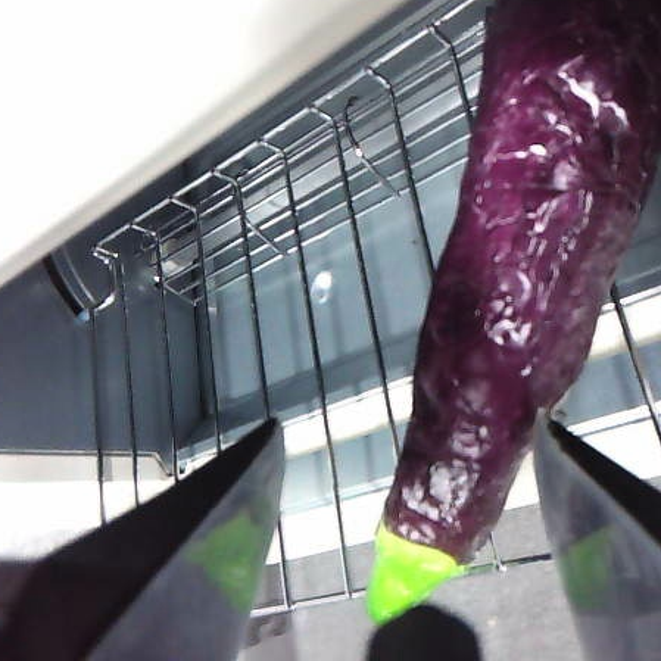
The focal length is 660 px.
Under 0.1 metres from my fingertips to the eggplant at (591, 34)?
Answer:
yes
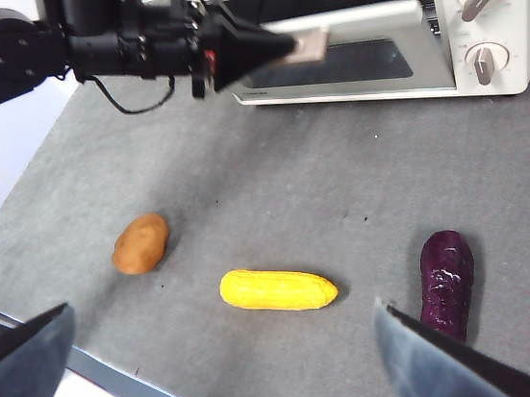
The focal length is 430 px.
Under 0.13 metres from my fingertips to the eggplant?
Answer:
no
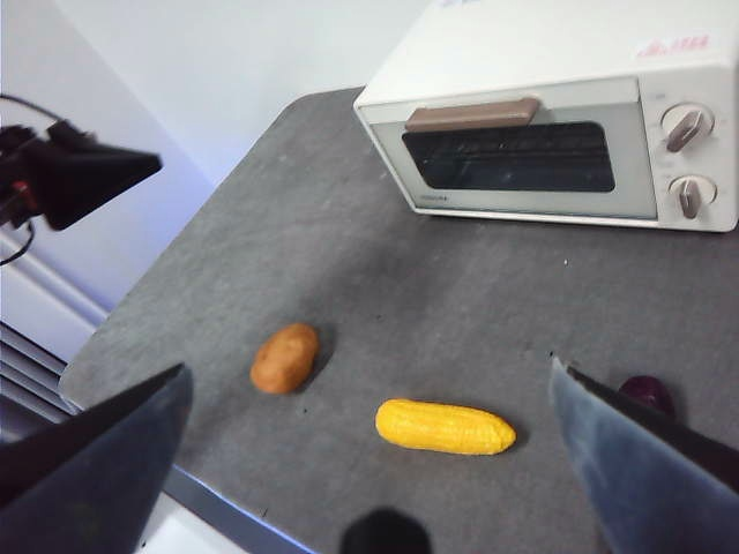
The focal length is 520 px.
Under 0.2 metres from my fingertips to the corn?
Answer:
no
